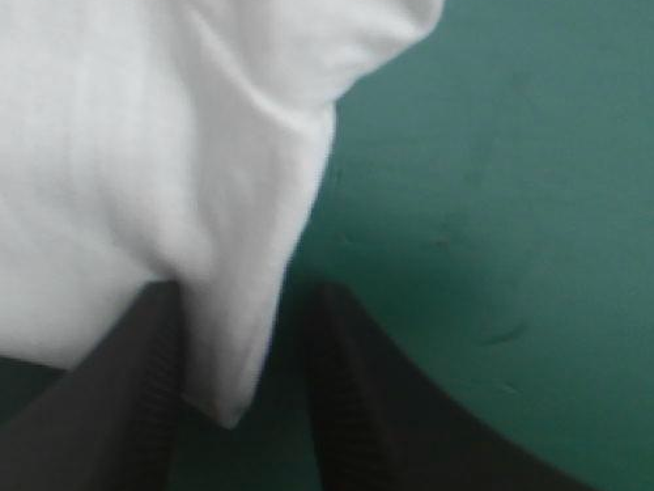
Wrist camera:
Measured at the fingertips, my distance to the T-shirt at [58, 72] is 5.8 centimeters.
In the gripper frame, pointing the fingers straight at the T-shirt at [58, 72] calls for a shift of 3.2 centimeters left and 4.8 centimeters up.
